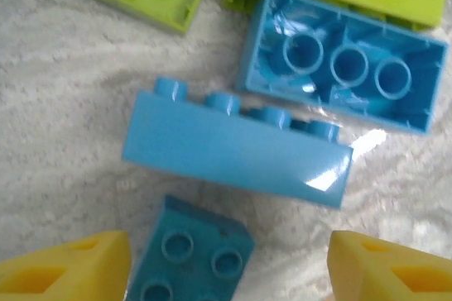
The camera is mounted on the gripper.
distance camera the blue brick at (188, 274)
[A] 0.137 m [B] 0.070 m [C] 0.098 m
C
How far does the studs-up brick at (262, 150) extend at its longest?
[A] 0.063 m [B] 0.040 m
A
